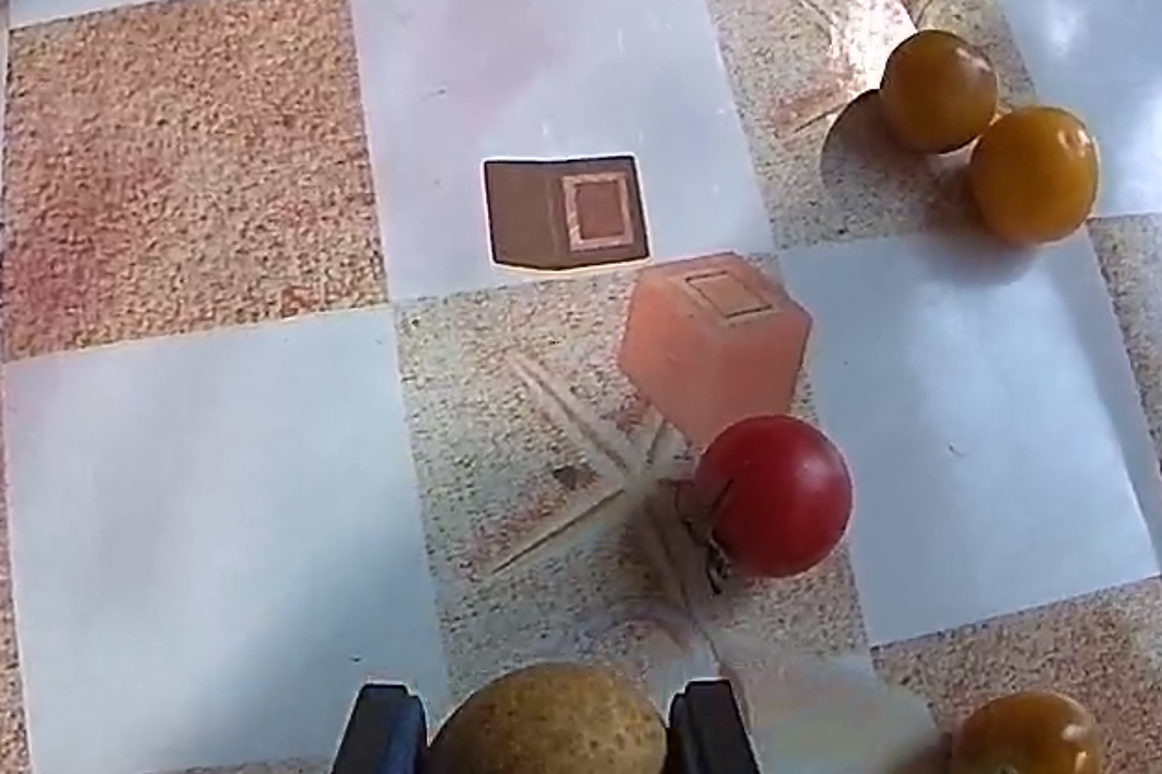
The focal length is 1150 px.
1. Which border of the frame, right or left, lies furthest from the red tomato near (x=769, y=489)?
left
2. Does the red tomato near (x=769, y=489) come after or before the image centre in a right-to-left scan?
before
